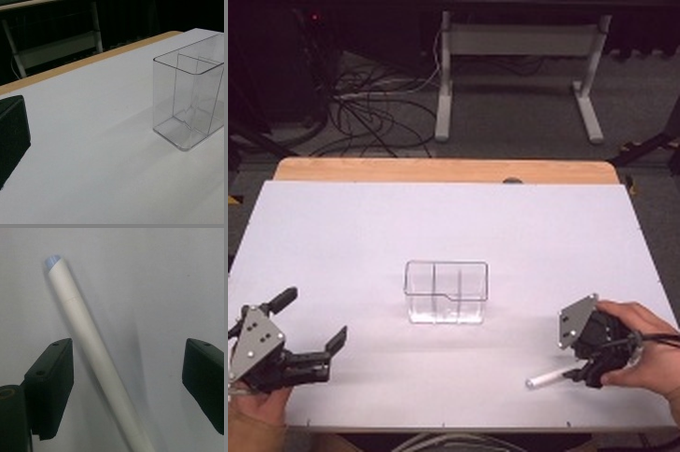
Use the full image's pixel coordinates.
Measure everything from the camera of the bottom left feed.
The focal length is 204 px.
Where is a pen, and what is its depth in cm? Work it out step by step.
Pixel: (95, 349)
Edges: (88, 361), (106, 352)
Size in the image = √((106 - 88)² + (361 - 352)²) = 20 px
Real size ≈ 1.3 cm
Distance = focal length · real size / size in the image = 204 · 1.3 / 20 = 13.3 cm
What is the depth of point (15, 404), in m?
0.06
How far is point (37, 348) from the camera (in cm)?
13.0
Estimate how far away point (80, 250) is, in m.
0.13
